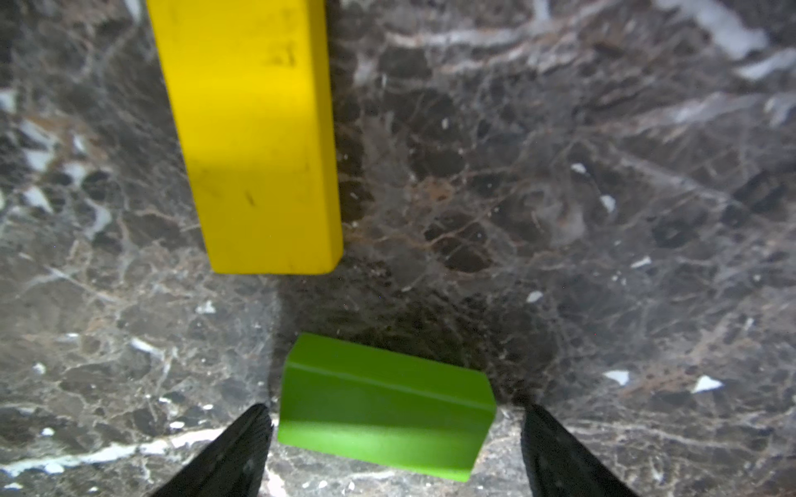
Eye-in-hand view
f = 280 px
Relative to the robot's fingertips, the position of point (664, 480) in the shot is lower.
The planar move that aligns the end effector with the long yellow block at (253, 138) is 2.9 centimeters left and 8.2 centimeters up.
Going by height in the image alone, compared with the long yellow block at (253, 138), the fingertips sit lower.
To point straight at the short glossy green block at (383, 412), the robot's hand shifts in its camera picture up.
